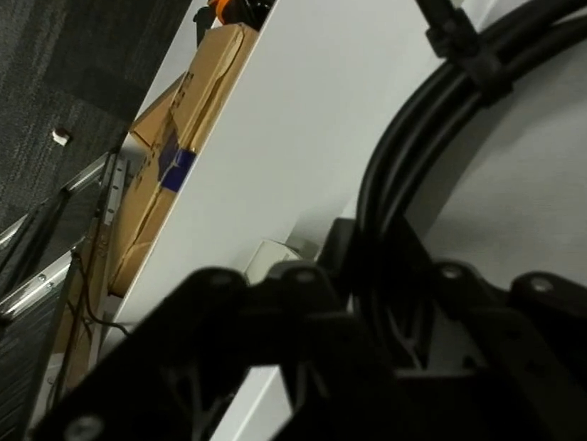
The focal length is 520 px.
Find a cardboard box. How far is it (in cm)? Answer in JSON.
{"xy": [189, 112], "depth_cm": 60.3}
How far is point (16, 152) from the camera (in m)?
1.508
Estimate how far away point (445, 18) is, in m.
0.145
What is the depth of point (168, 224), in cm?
48.5
